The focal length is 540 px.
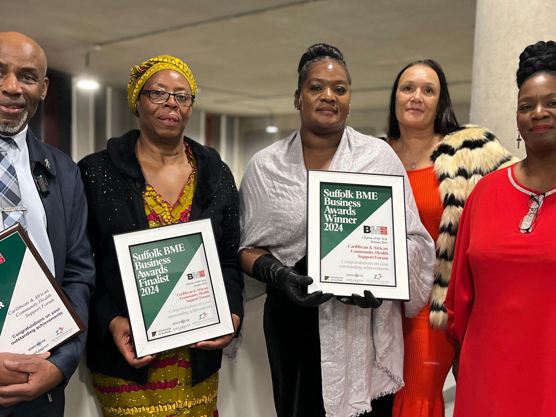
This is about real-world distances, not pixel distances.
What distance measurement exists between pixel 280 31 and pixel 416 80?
6171mm

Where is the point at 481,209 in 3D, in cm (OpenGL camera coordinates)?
(69, 0, -186)

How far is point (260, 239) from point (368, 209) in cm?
43

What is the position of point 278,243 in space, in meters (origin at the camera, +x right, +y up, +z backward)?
(0.00, -0.13, -2.02)

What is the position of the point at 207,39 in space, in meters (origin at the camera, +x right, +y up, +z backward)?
(-1.15, 2.77, -8.83)

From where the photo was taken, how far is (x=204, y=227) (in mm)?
1790

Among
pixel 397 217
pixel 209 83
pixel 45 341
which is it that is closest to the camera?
pixel 45 341

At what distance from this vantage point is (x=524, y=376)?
5.56 ft

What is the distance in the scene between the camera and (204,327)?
1.78 meters

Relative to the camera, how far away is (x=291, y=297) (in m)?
1.80

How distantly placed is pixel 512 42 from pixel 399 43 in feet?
20.5

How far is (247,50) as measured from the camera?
9.60m

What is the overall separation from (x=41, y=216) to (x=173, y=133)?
0.57m

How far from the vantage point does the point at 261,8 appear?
7.25 metres

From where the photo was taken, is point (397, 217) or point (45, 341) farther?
point (397, 217)

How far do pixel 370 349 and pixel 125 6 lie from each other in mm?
6627

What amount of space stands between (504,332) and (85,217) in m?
1.39

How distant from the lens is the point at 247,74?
464 inches

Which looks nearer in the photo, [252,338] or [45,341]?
[45,341]

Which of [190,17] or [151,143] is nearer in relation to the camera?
[151,143]

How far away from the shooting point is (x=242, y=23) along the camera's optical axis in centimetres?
792

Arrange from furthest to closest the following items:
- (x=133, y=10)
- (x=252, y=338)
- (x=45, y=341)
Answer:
1. (x=133, y=10)
2. (x=252, y=338)
3. (x=45, y=341)

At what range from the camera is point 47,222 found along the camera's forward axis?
63.7 inches
